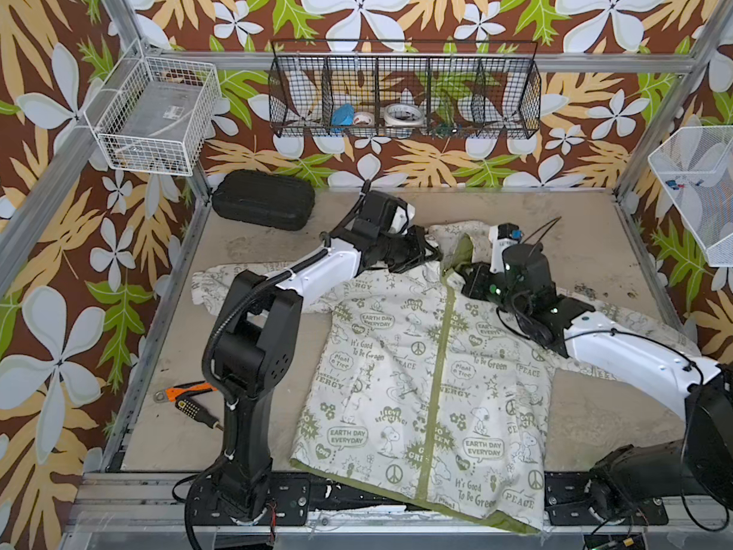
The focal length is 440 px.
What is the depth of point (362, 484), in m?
0.774
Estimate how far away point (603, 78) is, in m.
1.012
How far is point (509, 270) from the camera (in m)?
0.678
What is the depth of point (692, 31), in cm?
92.6
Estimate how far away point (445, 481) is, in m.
0.775
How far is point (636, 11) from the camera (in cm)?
88.7
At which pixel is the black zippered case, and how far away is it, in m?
(283, 202), 1.135 m
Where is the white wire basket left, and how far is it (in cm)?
(157, 114), 88.0 cm
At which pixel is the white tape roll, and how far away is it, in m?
(395, 114), 1.001 m
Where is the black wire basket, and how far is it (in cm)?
(492, 89), 99.4 cm
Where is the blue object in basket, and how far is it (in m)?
(343, 115), 0.946 m
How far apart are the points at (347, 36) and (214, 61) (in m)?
0.289
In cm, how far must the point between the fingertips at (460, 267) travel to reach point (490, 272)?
10.3
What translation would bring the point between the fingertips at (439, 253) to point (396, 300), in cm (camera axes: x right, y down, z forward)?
-9.0, 10.9, 6.7
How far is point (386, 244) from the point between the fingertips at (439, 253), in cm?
16.1
